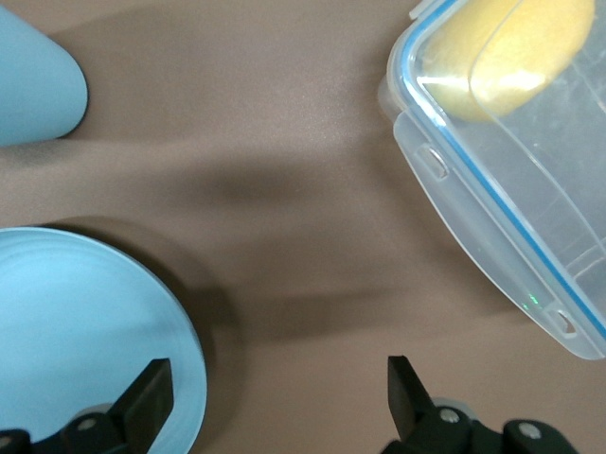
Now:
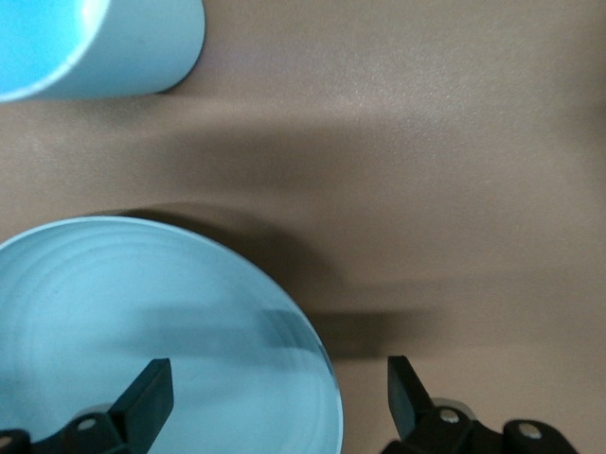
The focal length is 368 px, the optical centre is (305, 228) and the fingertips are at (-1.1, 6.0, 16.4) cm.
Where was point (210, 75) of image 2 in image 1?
[101, 121]
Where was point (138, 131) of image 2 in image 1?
[51, 167]
